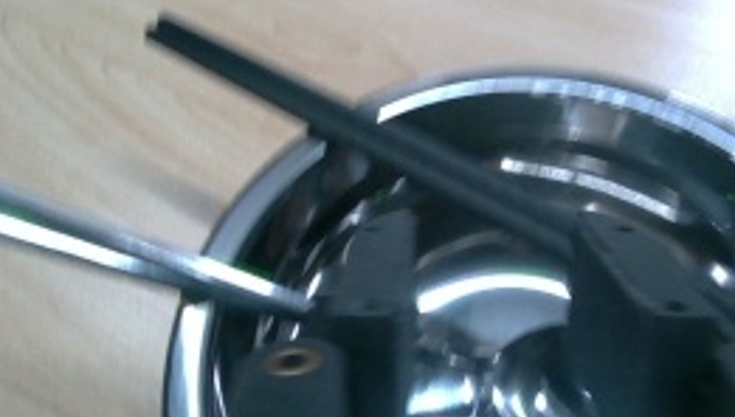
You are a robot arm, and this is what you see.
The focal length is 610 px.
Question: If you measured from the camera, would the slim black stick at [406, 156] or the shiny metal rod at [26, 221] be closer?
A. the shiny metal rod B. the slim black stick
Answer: A

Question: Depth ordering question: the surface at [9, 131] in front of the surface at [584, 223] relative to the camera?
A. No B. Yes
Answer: A

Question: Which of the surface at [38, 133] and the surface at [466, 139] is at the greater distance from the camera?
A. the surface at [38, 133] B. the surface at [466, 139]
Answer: A

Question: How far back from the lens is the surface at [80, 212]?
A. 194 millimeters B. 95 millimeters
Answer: A

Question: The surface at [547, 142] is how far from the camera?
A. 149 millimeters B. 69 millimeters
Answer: A

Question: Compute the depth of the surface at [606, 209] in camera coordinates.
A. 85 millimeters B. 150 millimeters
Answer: B

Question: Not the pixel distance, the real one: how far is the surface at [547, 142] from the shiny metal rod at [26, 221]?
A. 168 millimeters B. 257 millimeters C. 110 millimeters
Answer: C

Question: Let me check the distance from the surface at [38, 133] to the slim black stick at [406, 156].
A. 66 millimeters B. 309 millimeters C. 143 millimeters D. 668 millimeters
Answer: C

